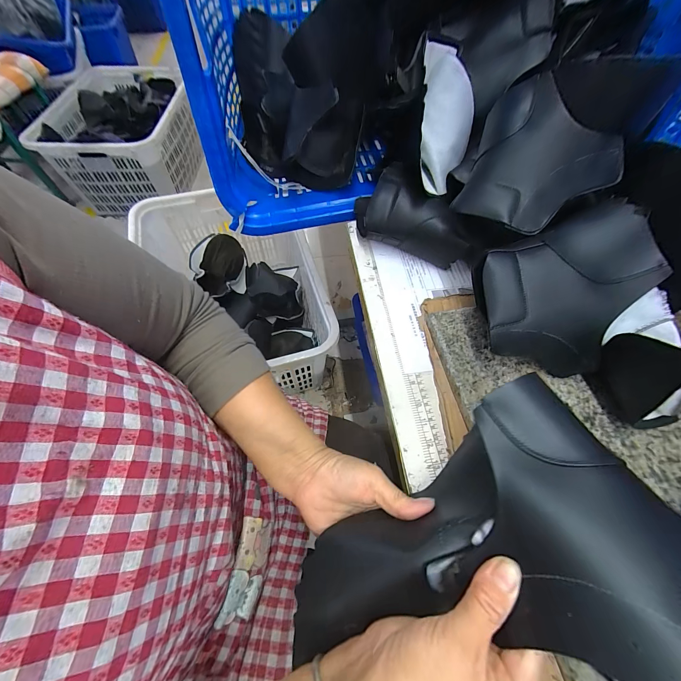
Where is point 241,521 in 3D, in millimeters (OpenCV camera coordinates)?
(-111, 202, 336)

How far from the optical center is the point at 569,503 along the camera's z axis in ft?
0.66

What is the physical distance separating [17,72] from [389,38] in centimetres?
185.0

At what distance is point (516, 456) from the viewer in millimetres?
228

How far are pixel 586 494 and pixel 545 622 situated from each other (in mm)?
80

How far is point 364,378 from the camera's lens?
47.09 inches

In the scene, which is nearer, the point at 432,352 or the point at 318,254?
the point at 432,352

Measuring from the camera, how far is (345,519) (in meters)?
0.28

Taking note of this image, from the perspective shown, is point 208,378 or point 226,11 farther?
point 226,11

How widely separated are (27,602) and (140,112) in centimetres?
221.6

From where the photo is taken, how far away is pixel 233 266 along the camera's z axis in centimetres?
115.5

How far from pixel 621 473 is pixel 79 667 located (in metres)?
0.32

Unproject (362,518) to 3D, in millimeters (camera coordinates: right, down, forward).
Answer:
(21, 167, 282)

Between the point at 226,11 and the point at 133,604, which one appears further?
the point at 226,11

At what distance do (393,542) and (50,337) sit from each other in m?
0.28

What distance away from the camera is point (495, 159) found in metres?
0.37

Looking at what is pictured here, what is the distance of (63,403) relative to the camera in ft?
0.50

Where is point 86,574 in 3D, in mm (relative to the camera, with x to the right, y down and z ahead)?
(-127, 117, 150)

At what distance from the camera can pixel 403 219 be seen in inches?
18.15

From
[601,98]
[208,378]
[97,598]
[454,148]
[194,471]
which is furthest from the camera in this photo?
[454,148]

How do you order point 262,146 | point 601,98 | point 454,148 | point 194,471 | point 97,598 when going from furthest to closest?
point 262,146
point 454,148
point 601,98
point 194,471
point 97,598

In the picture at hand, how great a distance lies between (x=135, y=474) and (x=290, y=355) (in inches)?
25.36

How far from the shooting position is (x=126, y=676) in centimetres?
15.5
